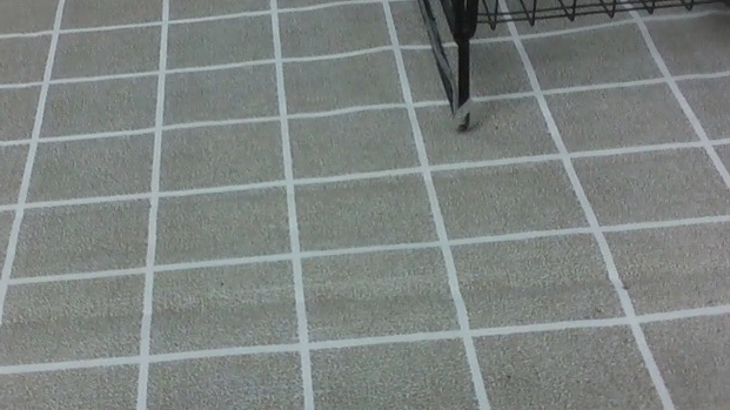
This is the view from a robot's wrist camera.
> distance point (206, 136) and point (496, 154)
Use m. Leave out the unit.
0.105
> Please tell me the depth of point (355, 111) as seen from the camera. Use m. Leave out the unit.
0.399
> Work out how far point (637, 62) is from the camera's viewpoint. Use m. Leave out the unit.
0.419
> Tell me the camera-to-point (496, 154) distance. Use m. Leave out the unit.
0.377
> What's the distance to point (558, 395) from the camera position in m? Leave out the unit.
0.296
